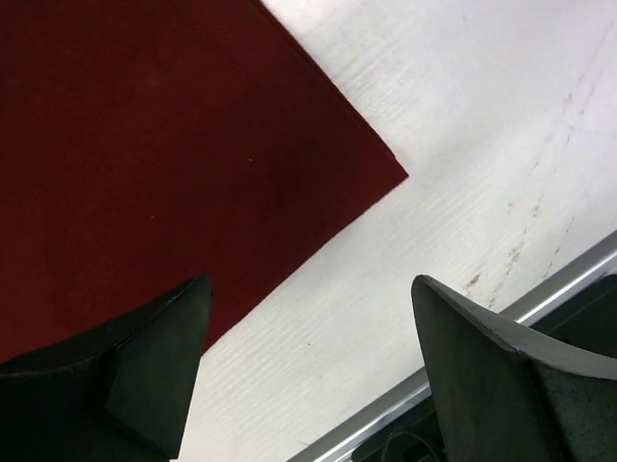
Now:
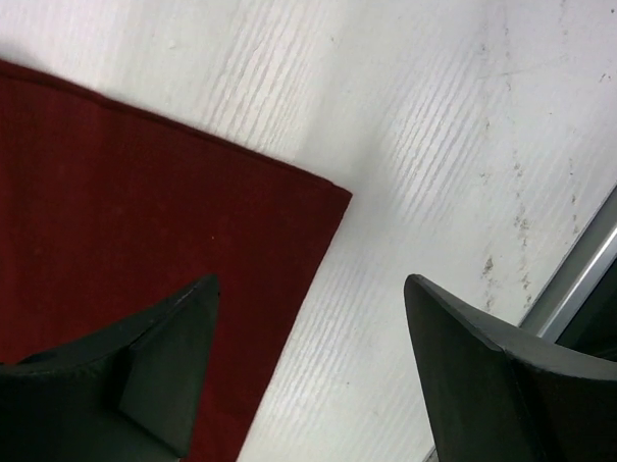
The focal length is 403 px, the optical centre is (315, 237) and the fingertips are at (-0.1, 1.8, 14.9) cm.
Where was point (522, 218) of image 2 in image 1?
[517, 251]
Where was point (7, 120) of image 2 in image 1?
out of view
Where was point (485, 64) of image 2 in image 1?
[563, 112]
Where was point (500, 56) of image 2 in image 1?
[576, 111]
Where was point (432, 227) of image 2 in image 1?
[452, 234]
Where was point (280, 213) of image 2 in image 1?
[334, 165]
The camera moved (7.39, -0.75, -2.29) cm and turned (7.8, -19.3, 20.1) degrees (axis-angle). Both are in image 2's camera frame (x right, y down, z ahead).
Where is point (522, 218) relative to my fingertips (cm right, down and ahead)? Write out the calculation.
Same point in image 1: (517, 251)
Lens distortion: small
Without the rotation = (517, 251) rotated by (-7.8, 19.3, -20.1) degrees = (729, 198)
Parallax in x = 729 - 522 = 207 px
Pixels from centre = 729 - 315 = 414 px
Depth = (focal length × move right - pixels from centre × move ahead) / parallax = (403 × 7.39 - 414 × (-2.29)) / 207 = (2978.17 - (-948.06)) / 207 = 3926.23 / 207 = 19.0 cm
Right of the camera = (x - centre x) × depth / focal length = (522 - 315) × 19.0 / 403 = 9.8 cm
Down from the camera = (y - centre y) × depth / focal length = (218 - 237) × 19.0 / 403 = -0.9 cm
Offset = (right, down, depth) - fingertips = (9.8, -0.9, 19.0) - (-0.1, 1.8, 14.9) = (9.9, -2.7, 4.1) cm
Is that point where the fingertips would close? no
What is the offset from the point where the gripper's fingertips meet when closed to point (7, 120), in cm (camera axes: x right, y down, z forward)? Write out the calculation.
Same point in image 1: out of view, so can't triangulate
Depth ≈ 18.5 cm
Right of the camera ≈ -14.4 cm
Down from the camera ≈ -5.5 cm
Offset = (right, down, depth) - fingertips = (-14.4, -5.5, 18.5) - (-0.1, 1.8, 14.9) = (-14.3, -7.3, 3.6) cm
Is that point where the fingertips would close? no
